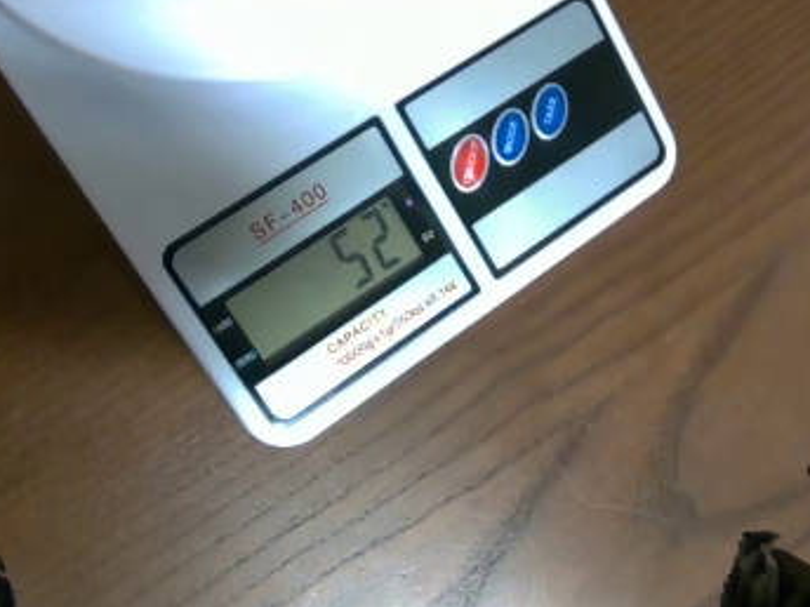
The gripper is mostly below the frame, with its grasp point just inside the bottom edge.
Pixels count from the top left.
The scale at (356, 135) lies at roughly 0.20 metres from the camera.
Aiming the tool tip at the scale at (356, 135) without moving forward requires 0.00 metres to the left and 0.03 metres up.
